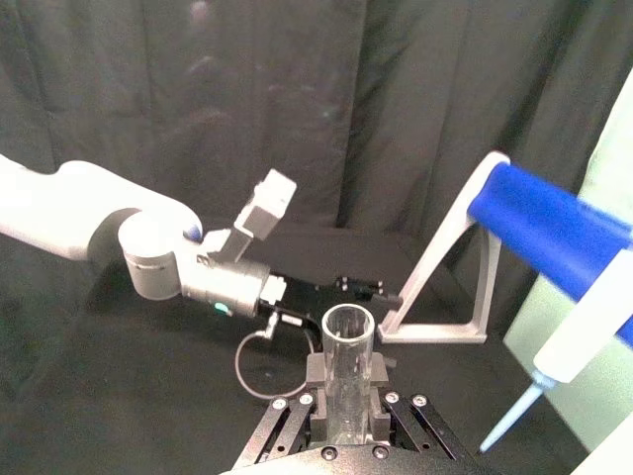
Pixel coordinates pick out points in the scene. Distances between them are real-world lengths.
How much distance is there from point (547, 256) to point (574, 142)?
56.5 cm

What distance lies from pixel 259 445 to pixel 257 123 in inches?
27.26

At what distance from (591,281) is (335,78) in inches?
22.06

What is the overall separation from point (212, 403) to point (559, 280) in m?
0.36

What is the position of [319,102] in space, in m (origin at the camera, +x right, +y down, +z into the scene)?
(0.008, -0.258, 0.739)

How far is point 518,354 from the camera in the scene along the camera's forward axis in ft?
3.18

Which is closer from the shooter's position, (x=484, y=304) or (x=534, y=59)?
(x=484, y=304)

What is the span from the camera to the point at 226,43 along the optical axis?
687 mm

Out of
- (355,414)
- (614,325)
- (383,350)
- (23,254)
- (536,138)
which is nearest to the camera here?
(355,414)

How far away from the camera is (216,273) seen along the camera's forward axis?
388 mm

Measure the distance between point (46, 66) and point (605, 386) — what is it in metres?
1.20

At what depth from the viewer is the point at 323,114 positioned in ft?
2.46

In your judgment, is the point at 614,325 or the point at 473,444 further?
the point at 473,444

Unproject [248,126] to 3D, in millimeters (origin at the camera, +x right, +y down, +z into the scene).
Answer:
(-131, -218, 758)

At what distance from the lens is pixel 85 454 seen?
34.9 cm

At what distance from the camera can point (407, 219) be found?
2.917ft

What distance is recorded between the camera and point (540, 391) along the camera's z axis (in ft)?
0.99

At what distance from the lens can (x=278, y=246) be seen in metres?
0.76

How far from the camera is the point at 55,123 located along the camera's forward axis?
74.1cm

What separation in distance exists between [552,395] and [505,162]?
0.69m

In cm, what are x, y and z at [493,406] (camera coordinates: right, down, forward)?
(22.0, 20.8, 47.9)

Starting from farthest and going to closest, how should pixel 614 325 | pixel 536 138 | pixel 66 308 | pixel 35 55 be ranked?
pixel 66 308 → pixel 536 138 → pixel 35 55 → pixel 614 325

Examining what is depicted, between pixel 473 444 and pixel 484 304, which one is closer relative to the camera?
pixel 473 444
